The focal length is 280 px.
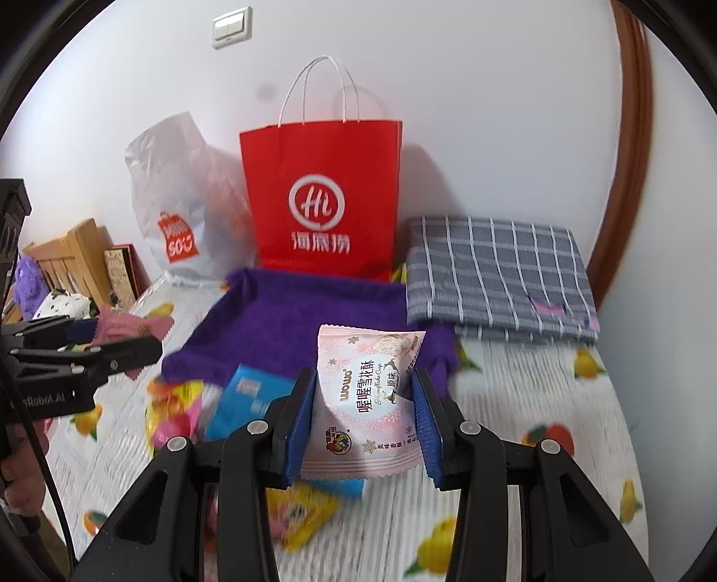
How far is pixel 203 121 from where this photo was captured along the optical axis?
40.8 cm

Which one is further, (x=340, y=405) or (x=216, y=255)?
(x=216, y=255)

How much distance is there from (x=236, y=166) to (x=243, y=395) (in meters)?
0.46

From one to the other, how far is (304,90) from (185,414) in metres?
0.52

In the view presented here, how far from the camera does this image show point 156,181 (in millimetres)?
309

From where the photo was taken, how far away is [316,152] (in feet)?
1.07

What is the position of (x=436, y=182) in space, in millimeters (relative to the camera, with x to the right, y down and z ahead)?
(131, -220, 453)

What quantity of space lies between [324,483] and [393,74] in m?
0.56

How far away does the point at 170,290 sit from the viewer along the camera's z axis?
1.527 feet

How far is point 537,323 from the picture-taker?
0.34 m

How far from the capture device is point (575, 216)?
1.404ft

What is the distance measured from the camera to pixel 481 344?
368 millimetres

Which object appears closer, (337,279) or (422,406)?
(422,406)

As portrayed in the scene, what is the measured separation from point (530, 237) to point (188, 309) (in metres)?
0.64

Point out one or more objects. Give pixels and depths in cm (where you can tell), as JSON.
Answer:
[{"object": "pale pink snowflake-crisp packet", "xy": [363, 399], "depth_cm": 10.3}, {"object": "table", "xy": [538, 403], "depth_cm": 28.8}, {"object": "blue packet", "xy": [251, 399], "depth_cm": 23.6}, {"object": "wooden rack", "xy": [72, 260]}]

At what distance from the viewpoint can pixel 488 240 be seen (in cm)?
44.8

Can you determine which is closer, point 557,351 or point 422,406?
point 422,406

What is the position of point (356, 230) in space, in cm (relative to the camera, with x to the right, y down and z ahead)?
(-1.2, -10.8, 39.4)
